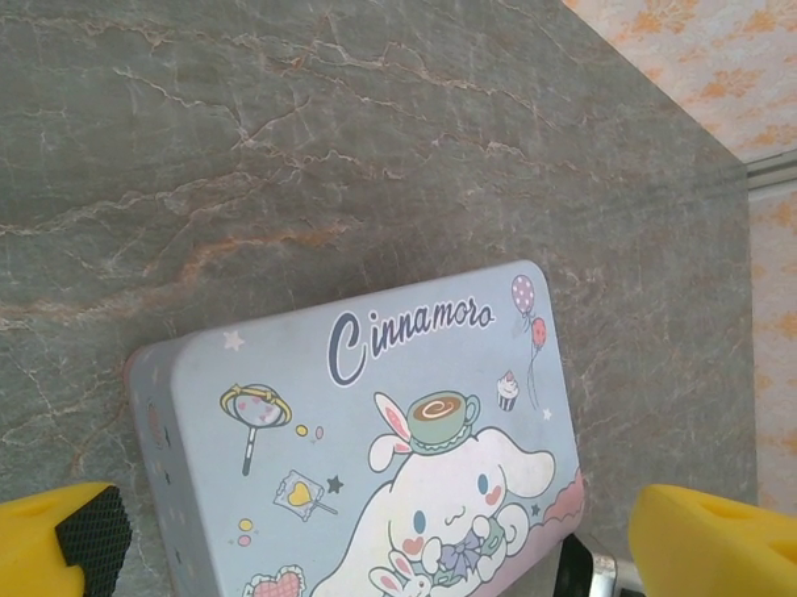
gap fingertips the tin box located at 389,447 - 8.5 cm
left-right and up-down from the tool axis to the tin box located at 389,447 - right by 0.5 cm, down by 4.6 cm
